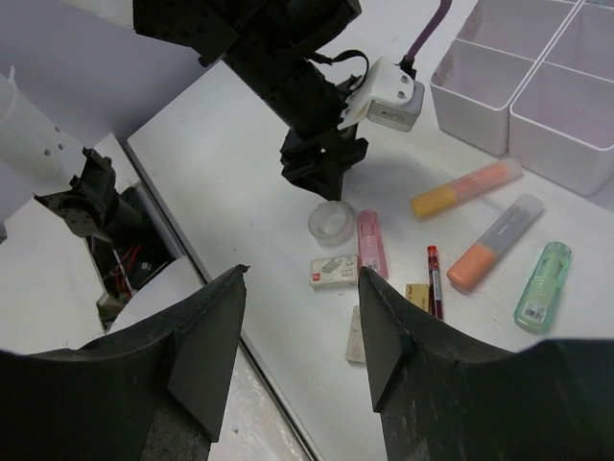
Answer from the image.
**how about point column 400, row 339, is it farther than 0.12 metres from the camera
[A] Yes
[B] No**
[B]

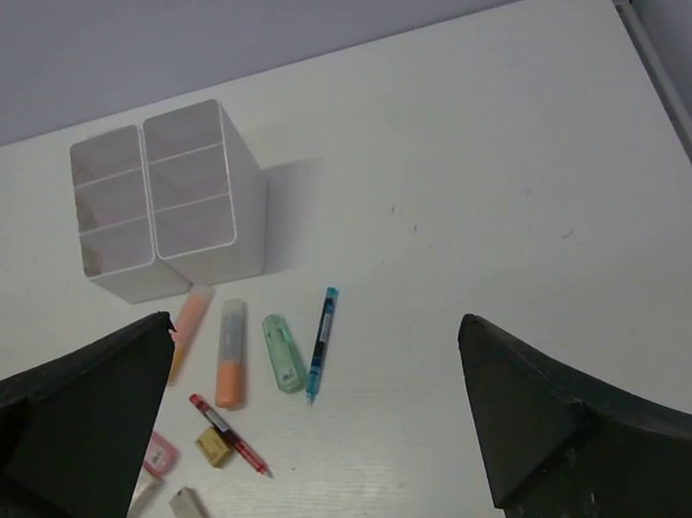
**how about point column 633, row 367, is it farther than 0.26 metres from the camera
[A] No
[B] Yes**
[B]

